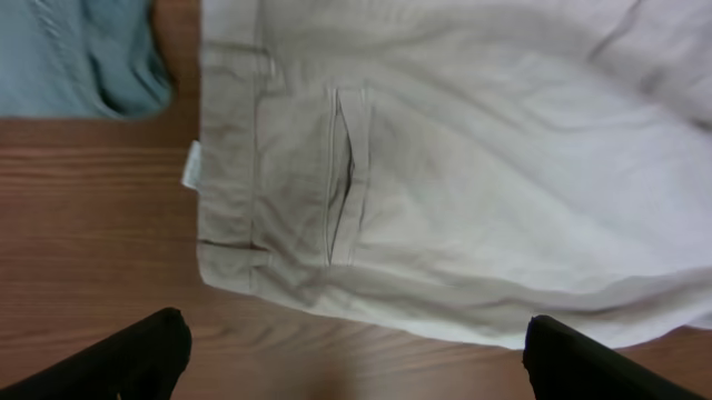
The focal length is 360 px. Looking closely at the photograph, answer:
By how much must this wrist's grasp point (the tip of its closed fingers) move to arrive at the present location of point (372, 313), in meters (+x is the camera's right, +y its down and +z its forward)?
(0.013, 0.062, 0.213)

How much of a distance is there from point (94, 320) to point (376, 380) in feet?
0.862

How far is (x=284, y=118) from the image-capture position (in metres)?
0.258

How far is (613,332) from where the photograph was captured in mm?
293

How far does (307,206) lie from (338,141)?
0.057 m

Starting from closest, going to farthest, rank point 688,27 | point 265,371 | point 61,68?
point 61,68 → point 688,27 → point 265,371

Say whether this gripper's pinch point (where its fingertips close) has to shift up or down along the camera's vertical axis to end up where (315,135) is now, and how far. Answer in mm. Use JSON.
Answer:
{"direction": "up", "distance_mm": 82}

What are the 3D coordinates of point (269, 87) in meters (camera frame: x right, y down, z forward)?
(-0.061, -0.079, 0.250)

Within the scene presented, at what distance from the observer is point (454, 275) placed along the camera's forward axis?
307mm

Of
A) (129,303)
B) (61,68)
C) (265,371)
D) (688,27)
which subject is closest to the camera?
(61,68)

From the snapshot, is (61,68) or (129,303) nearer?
(61,68)

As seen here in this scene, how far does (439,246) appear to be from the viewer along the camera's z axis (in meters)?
0.303

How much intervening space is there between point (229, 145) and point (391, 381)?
0.271 metres

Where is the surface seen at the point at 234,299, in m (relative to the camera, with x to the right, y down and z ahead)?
(-0.107, 0.085, 0.312)

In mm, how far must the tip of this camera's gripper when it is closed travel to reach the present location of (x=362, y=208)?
194

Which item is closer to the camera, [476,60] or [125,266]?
[476,60]

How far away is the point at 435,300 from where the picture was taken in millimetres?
305

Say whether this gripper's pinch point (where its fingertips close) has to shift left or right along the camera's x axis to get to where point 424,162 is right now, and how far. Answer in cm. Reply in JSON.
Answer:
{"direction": "right", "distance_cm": 5.2}

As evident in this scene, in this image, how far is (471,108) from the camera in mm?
263

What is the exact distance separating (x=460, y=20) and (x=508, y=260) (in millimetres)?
193

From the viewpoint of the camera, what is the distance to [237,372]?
1.120 ft

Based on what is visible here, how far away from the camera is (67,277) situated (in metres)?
0.294

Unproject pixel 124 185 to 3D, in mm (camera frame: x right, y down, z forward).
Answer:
(-175, -12, 269)

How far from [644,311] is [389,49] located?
30.3 cm

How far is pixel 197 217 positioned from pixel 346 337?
0.169 meters

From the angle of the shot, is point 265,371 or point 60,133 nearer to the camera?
point 60,133

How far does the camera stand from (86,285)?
11.74 inches
